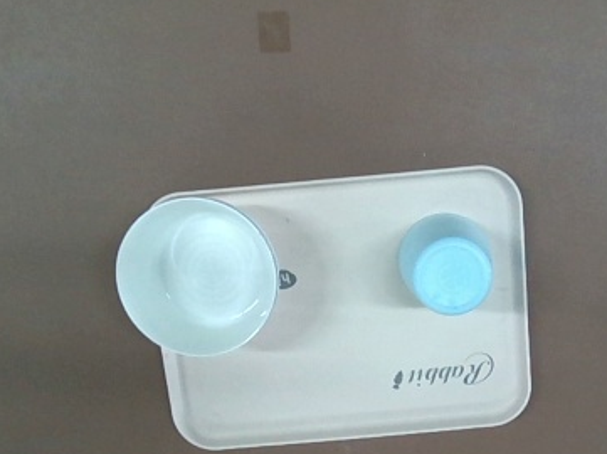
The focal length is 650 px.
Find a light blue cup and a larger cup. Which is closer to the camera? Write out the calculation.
Light blue cup: at (444, 253), depth ≈ 44.7 cm
Larger cup: at (197, 266), depth ≈ 52.0 cm
Compare the depths: 44.7 < 52.0
Answer: light blue cup
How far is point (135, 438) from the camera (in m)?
0.567
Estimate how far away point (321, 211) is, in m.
0.528
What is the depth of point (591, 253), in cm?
53.8
